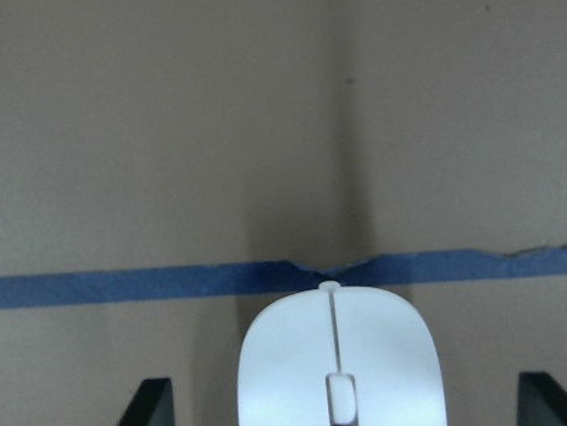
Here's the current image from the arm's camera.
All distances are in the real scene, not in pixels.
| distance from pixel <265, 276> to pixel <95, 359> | 57 millimetres |
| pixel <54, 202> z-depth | 158 millimetres |
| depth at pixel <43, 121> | 152 millimetres |
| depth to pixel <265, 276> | 165 millimetres |
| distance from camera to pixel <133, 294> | 166 millimetres |
